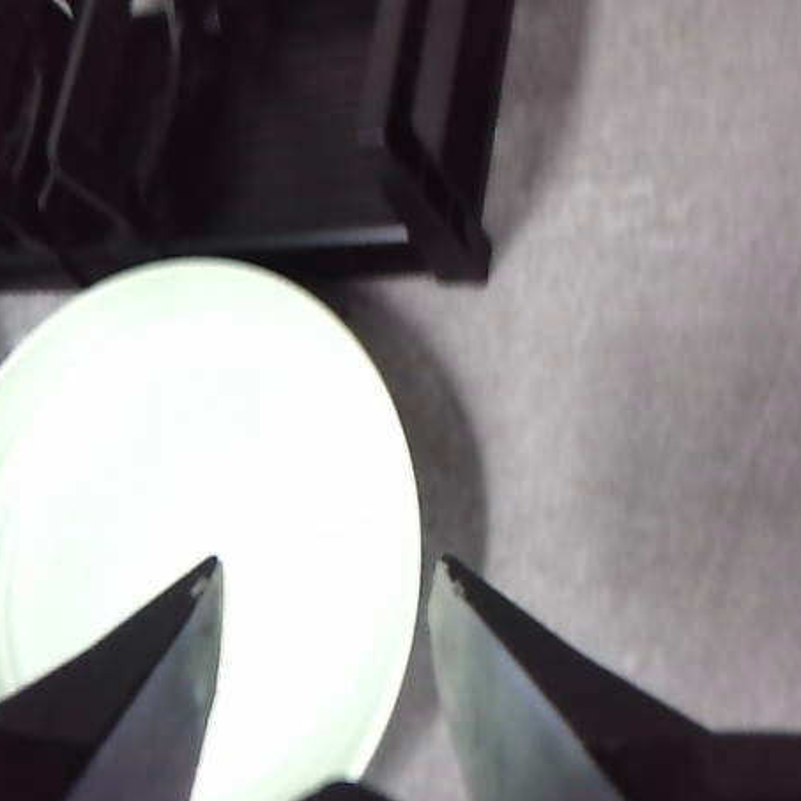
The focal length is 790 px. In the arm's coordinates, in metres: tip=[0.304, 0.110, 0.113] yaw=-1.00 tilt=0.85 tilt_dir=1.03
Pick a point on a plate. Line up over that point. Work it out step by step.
Plate: pixel (193, 414)
Going straight down, the gripper lands at: (497, 641)
Error right in the image ≈ -0.109 m
Error up in the image ≈ 0.086 m
Image right, in the arm's axes = (cos(yaw), sin(yaw)) = (cos(-1.00), sin(-1.00)) = (0.540, -0.841)
Image up, in the arm's axes = (-sin(yaw), cos(yaw)) = (0.841, 0.540)
Move = error right × image right + error up × image up = -0.109 × (0.540, -0.841) + 0.086 × (0.841, 0.540) = (0.013, 0.138) m
Goal = tip + move = (0.304, 0.110) + (0.013, 0.138) = (0.317, 0.248) m
Distance to move = √(0.013² + 0.138²) = 0.139 m
Lined up already (within 0.02 m)? 0.139 ≥ 0.02, so no
